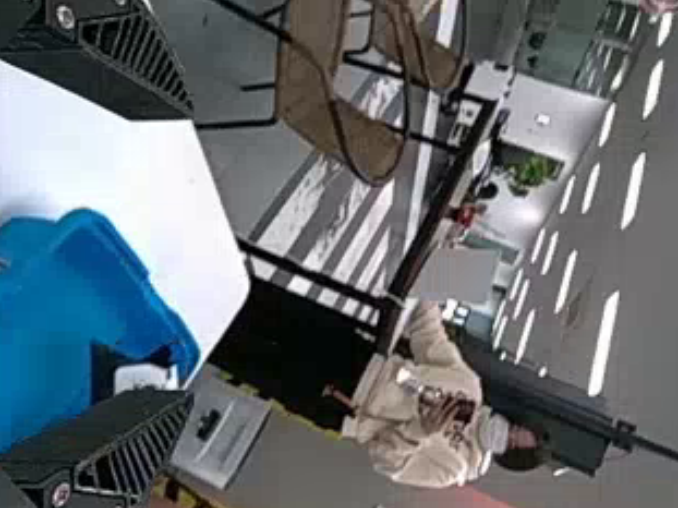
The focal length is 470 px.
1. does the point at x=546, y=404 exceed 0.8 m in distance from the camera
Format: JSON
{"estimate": true}
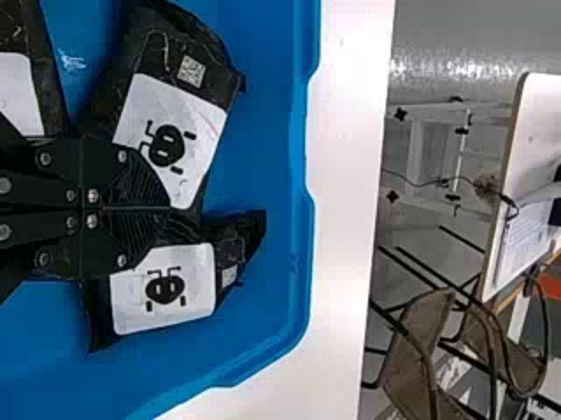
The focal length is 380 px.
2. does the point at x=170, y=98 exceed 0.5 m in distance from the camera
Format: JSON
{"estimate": false}
